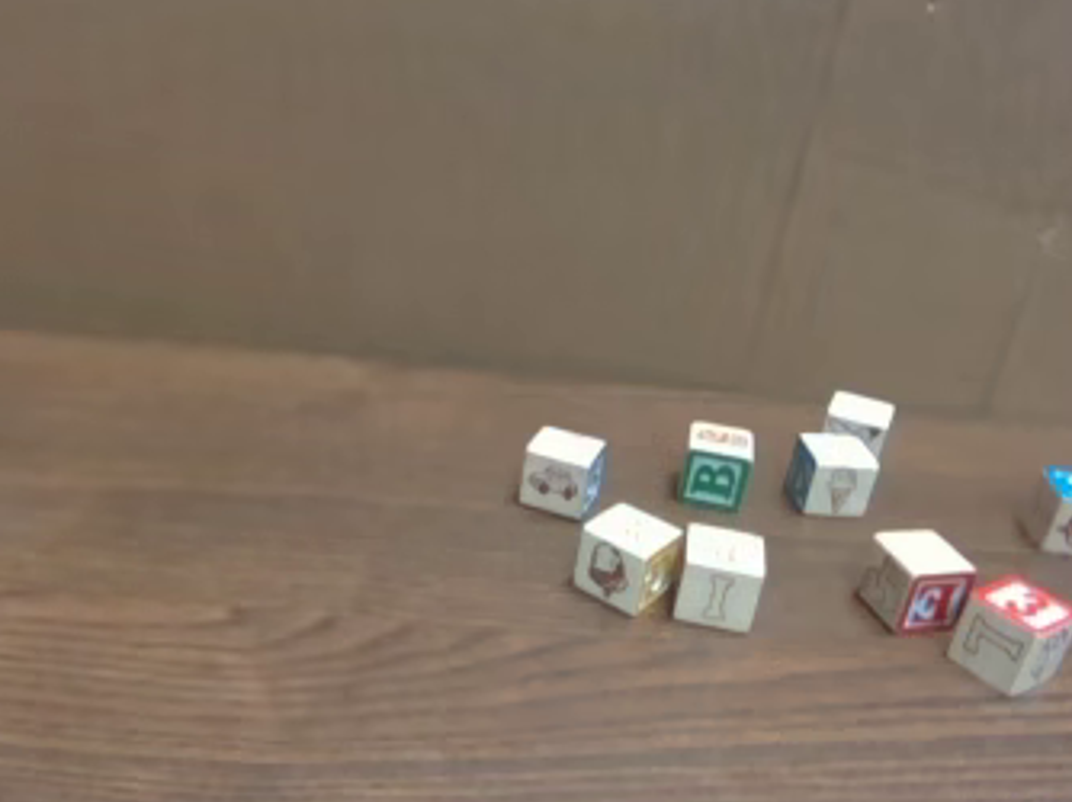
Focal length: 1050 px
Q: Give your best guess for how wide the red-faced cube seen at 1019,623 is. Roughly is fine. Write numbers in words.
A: Four centimetres
